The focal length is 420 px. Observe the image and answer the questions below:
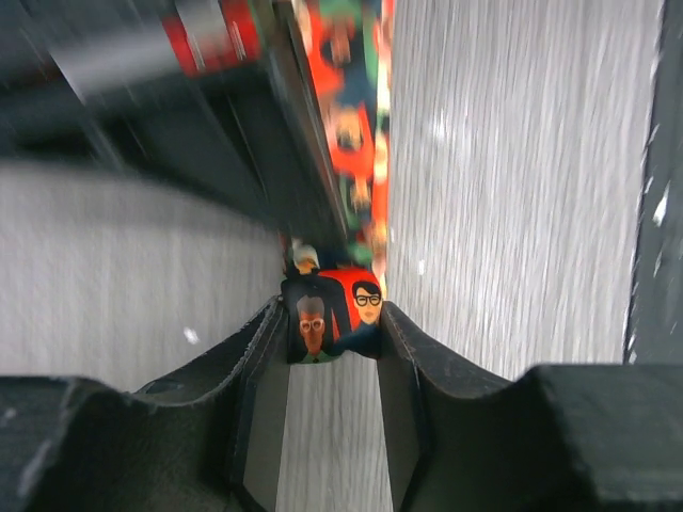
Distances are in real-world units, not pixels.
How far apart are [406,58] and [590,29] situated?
0.265 feet

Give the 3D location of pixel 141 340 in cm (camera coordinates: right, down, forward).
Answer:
(-8.6, 3.5, 17.8)

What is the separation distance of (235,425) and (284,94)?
8.2cm

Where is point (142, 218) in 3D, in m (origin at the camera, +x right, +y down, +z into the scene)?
(-0.085, -0.017, 0.177)

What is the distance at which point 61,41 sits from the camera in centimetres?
9.1

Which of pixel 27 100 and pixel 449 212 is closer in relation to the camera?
pixel 27 100

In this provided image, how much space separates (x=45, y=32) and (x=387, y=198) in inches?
4.88

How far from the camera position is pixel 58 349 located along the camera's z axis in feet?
0.583

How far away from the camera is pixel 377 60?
0.157 m

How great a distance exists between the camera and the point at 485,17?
0.177 meters

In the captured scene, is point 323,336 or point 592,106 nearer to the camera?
point 323,336

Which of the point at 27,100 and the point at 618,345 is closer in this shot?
the point at 27,100

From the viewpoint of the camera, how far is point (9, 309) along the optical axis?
0.580 feet

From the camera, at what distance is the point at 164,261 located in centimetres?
17.8

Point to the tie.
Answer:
(353, 117)

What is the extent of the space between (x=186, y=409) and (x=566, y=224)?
0.179m

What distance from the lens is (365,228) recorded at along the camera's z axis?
0.163m

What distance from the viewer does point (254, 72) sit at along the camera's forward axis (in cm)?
10.4
